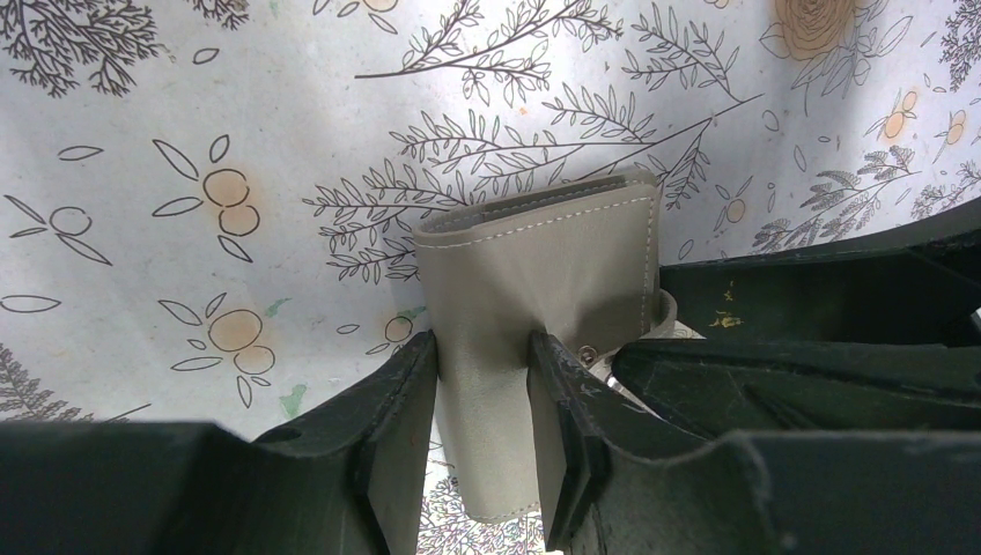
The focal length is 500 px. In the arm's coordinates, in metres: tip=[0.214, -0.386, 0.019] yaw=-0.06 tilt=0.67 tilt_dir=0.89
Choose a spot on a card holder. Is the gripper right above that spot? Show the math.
Card holder: at (539, 259)
Going straight down, the gripper lands at: (485, 345)
Error right in the image ≈ 0.012 m
Error up in the image ≈ 0.029 m
Image right, in the arm's axes = (cos(yaw), sin(yaw)) = (cos(-0.06), sin(-0.06)) = (0.998, -0.060)
Image up, in the arm's axes = (-sin(yaw), cos(yaw)) = (0.060, 0.998)
Move = error right × image right + error up × image up = 0.012 × (0.998, -0.060) + 0.029 × (0.060, 0.998) = (0.014, 0.028) m
Target = tip + move = (0.214, -0.386) + (0.014, 0.028) = (0.228, -0.358) m
Length of the move = √(0.014² + 0.028²) = 0.031 m
Lined up (within 0.02 m)? 0.031 ≥ 0.02, so no
